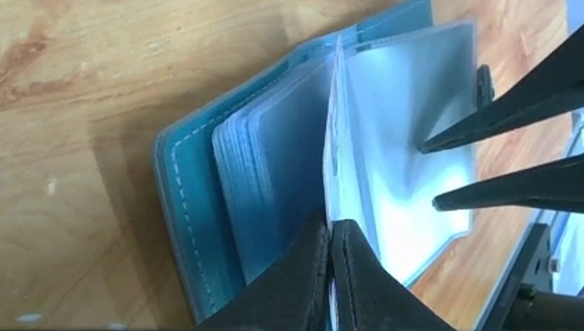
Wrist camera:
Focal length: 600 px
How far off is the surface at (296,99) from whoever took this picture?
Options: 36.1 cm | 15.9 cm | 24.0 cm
15.9 cm
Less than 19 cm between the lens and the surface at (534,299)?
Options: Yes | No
No
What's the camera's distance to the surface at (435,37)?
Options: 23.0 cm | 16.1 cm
23.0 cm
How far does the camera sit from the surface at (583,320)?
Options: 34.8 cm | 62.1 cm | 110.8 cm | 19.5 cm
34.8 cm
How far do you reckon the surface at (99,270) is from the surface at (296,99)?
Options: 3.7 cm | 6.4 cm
6.4 cm
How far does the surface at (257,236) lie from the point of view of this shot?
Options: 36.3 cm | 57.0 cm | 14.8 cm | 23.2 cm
14.8 cm
